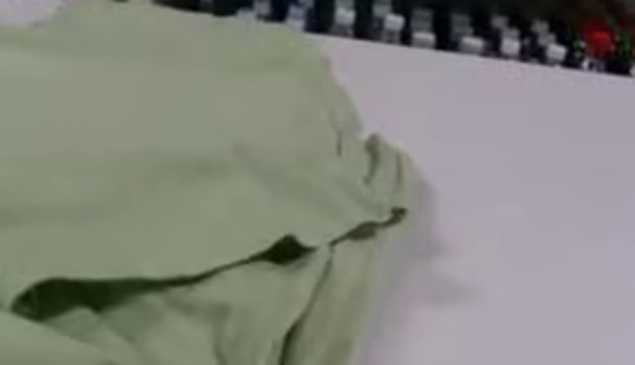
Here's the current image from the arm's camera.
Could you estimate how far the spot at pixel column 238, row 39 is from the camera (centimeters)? 50.6 cm or so.
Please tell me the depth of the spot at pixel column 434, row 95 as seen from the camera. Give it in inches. Roughly 19.1 in.
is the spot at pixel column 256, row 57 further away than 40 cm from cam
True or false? True.
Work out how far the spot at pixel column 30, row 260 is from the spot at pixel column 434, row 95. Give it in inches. Approximately 11.4 in.
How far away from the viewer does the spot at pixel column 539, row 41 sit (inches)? Roughly 52.6 in.
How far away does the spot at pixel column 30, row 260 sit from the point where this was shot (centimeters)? 27.8 cm or so.
